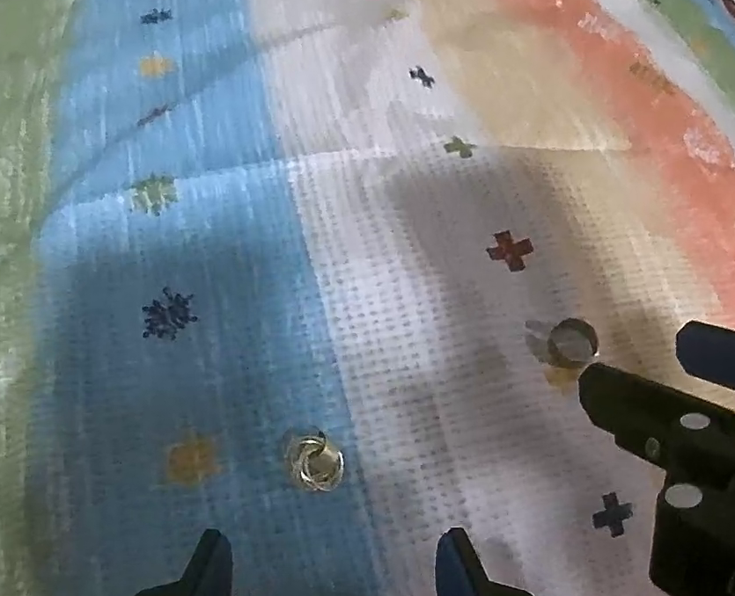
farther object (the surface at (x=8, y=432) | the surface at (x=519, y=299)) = The surface at (x=519, y=299)
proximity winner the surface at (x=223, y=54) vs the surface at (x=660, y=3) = The surface at (x=223, y=54)
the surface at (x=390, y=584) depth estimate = 158 millimeters
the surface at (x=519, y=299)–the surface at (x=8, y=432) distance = 208 millimeters
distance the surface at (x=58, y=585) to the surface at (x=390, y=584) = 114 millimeters
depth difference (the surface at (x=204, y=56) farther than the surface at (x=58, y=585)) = 143 millimeters
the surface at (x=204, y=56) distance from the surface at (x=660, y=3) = 461 millimeters
